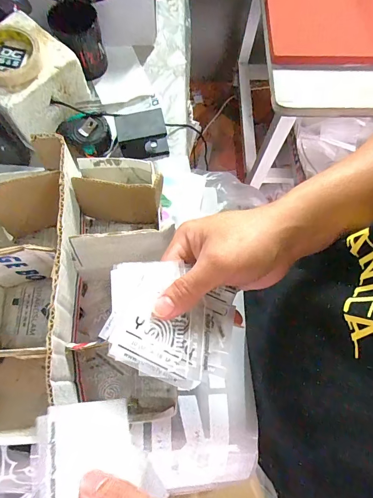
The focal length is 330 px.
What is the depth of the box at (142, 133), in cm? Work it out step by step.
Edges: (117, 139), (166, 131)
Real size ≈ 8.4 cm
Size in pixels = √((166 - 117)² + (139 - 131)²) = 50 px
Depth = focal length × real size / size in pixels = 330 × 8.4 / 50 = 55.4 cm
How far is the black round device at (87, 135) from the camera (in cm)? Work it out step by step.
Edges: (56, 131), (111, 132)
Real size ≈ 9.2 cm
Size in pixels = √((111 - 56)² + (132 - 131)²) = 55 px
Depth = focal length × real size / size in pixels = 330 × 9.2 / 55 = 55.2 cm
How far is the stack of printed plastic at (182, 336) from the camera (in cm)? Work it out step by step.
Edges: (99, 333), (232, 332)
Real size ≈ 9.8 cm
Size in pixels = √((232 - 99)² + (333 - 332)²) = 133 px
Depth = focal length × real size / size in pixels = 330 × 9.8 / 133 = 24.3 cm
